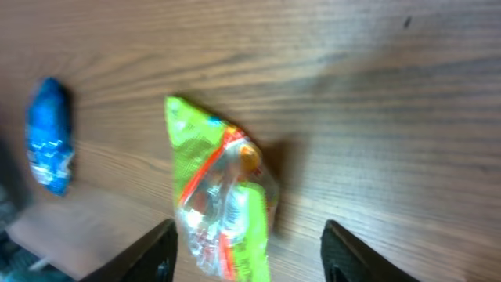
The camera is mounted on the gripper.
Operator: The blue packet @ (51, 152) right of the gripper?
Robot: No
Operator: Estimate the gripper-frame move that brings the fingertips to the bright green snack packet @ (223, 235). Answer in a sentence.
Robot: Reaching the bright green snack packet @ (223, 235) means the fingers travel 18 mm left, 69 mm down and 67 mm forward.
Operator: What is the forward (approach-axis) distance from the jaw tips to the blue packet @ (51, 152)? Answer in a sentence.
Robot: Ignoring sideways offset, the blue packet @ (51, 152) is ahead of the fingertips along the gripper's pointing direction by 240 mm.
